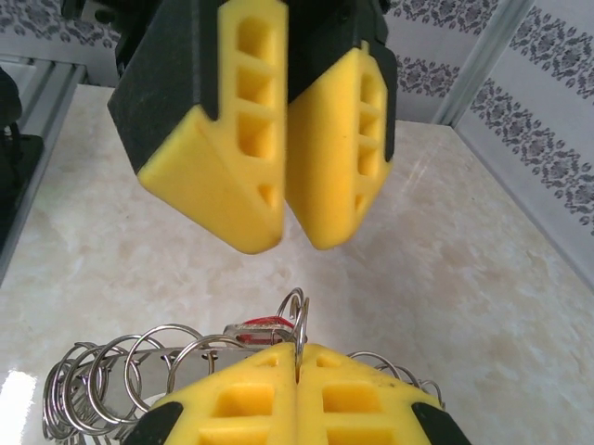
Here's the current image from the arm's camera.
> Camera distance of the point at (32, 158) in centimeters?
42.1 cm
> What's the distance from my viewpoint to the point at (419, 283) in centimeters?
44.2 cm
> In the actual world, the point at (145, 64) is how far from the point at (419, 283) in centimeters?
41.2 cm
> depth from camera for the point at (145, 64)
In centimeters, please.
9.2 cm
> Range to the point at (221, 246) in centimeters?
40.8 cm
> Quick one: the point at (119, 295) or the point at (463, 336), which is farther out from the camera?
The point at (463, 336)
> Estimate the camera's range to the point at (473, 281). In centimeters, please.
46.8 cm
